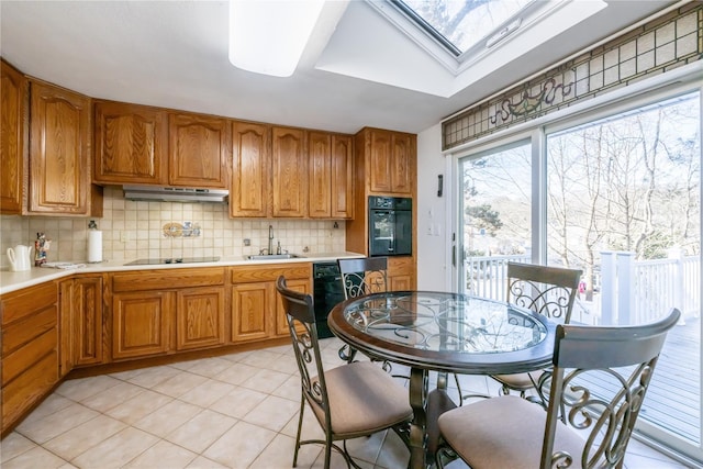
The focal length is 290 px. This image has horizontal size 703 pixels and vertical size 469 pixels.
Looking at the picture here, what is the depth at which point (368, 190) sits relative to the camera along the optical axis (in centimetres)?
337

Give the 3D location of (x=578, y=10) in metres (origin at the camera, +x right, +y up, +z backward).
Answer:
(1.26, 1.24, -1.62)

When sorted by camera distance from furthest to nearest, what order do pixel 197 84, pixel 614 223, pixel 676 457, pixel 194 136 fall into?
pixel 194 136
pixel 197 84
pixel 614 223
pixel 676 457

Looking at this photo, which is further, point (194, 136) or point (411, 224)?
point (411, 224)

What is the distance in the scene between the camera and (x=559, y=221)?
2.19 m

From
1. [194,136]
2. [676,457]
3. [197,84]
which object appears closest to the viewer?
[676,457]

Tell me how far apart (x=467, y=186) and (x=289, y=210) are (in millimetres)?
1920

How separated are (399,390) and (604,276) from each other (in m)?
1.69

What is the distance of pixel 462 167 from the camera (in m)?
3.06

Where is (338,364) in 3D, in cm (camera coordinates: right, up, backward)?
(-11, -116, -262)

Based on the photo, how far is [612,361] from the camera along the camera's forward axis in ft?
2.39

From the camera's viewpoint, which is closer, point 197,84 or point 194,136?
point 197,84

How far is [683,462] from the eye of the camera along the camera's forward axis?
1.48 metres

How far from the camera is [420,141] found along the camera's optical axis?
11.7 ft

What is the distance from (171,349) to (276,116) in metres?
2.41

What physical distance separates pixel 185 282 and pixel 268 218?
3.35 feet

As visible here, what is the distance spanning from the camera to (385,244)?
11.3 feet

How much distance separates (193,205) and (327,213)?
145 cm

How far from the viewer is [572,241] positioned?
212cm

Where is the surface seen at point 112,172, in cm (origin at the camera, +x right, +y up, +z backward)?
(-215, 55, -264)

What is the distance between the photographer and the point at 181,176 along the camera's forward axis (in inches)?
112

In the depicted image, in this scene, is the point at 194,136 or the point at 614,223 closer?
the point at 614,223

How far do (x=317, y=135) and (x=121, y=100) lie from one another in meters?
1.85
